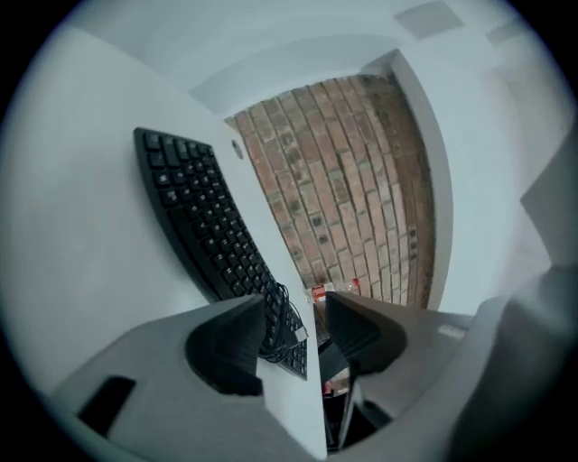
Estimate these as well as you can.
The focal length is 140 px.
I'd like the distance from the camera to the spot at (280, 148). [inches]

About 20 in.

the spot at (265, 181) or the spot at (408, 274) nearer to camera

The spot at (265, 181), I think.

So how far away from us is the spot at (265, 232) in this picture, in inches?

17 in or so.

